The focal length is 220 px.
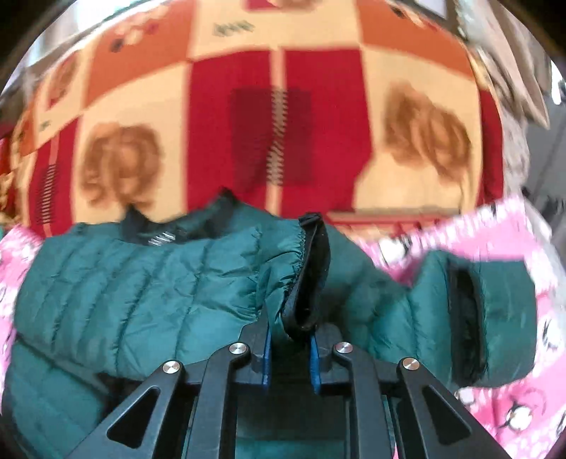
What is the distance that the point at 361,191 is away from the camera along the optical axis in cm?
27.4

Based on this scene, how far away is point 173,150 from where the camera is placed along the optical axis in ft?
0.815

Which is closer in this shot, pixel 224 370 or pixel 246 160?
pixel 224 370

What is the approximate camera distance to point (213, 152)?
0.253 metres

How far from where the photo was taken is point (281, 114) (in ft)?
0.798

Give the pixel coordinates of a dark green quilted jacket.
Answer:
(141, 282)

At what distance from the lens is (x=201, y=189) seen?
0.868ft

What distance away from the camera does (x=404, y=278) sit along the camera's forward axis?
242mm

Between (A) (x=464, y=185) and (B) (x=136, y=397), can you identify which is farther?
(A) (x=464, y=185)

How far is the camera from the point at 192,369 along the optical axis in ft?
0.223

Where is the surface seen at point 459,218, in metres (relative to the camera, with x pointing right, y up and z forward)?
(0.256, 0.046, 0.242)

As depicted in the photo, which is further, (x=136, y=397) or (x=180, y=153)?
(x=180, y=153)

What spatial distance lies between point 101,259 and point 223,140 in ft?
0.734

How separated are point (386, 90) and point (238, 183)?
0.843ft

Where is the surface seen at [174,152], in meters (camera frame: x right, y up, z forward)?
(-0.150, 0.133, 0.249)

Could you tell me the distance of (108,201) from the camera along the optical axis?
259mm

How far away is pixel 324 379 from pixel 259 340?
3.1 centimetres

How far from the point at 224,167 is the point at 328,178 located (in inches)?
5.31
